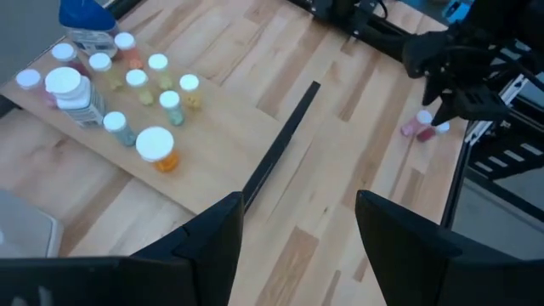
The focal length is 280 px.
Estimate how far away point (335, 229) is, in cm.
45.9
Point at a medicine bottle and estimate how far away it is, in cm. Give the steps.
Position in the image: (80, 101)
Edges: (61, 109), (92, 85)
Size in the image = √((92 − 61)² + (109 − 85)²) = 39 px
Physical size ≈ 4.8 cm
Depth = focal length × physical size / size in the image = 280 × 4.8 / 39 = 34.5 cm
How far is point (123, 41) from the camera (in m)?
0.399
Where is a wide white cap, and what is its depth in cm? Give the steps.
Position in the image: (155, 138)
Edges: (136, 144), (172, 144)
Size in the image = 172 − 136 = 36 px
Physical size ≈ 4.5 cm
Depth = focal length × physical size / size in the image = 280 × 4.5 / 36 = 35.0 cm
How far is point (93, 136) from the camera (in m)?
0.404
